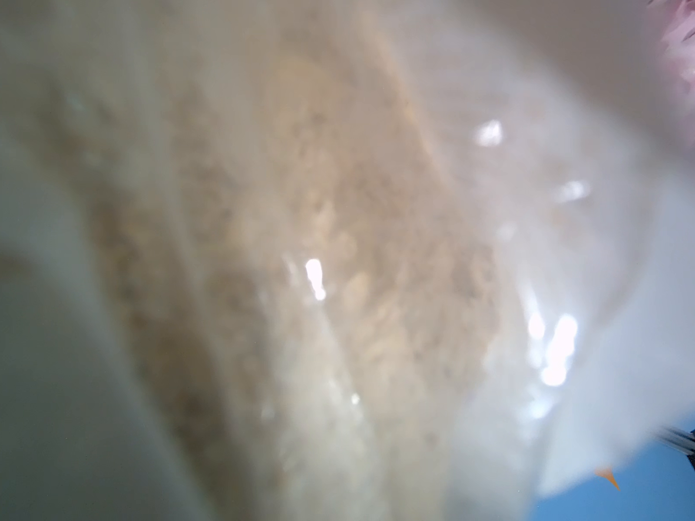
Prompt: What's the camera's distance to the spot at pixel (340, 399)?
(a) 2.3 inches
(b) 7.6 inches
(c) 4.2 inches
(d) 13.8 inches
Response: (c) 4.2 inches

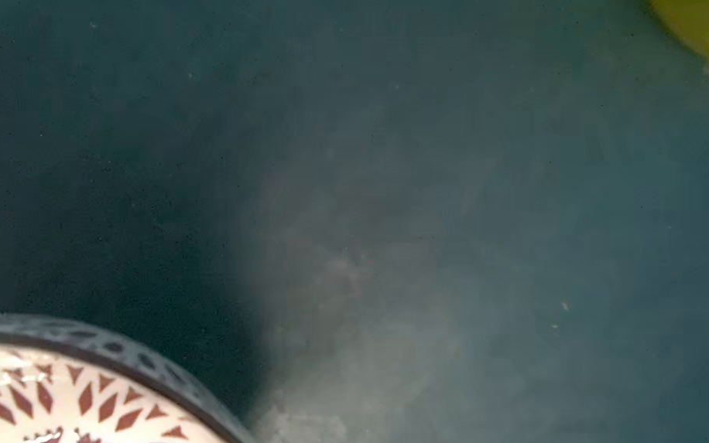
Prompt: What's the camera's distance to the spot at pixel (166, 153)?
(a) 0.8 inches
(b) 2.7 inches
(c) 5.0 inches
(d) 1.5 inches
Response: (c) 5.0 inches

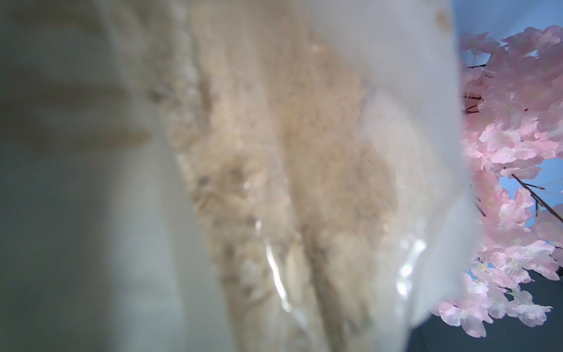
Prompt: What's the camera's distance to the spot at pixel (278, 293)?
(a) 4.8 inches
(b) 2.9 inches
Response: (b) 2.9 inches

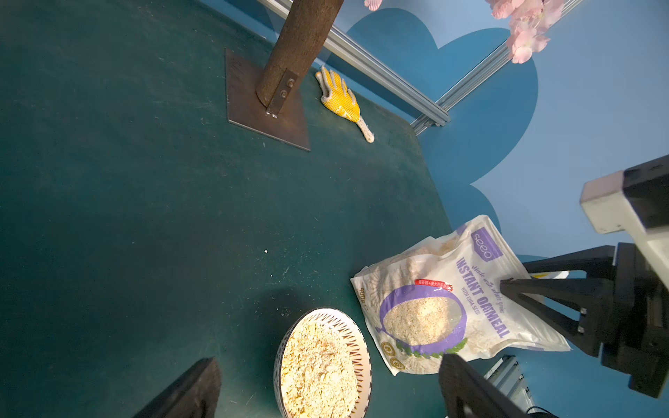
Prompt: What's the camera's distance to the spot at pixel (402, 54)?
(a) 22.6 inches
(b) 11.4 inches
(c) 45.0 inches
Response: (a) 22.6 inches

